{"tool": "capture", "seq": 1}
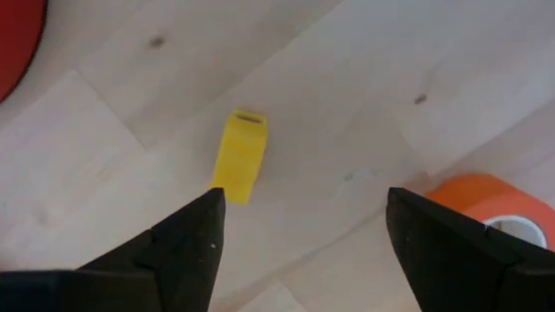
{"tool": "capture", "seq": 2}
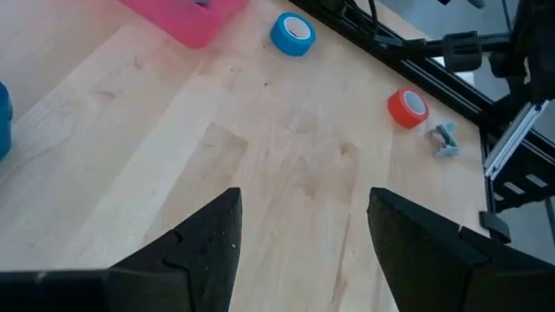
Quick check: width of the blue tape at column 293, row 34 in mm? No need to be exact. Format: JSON {"answer_mm": 61}
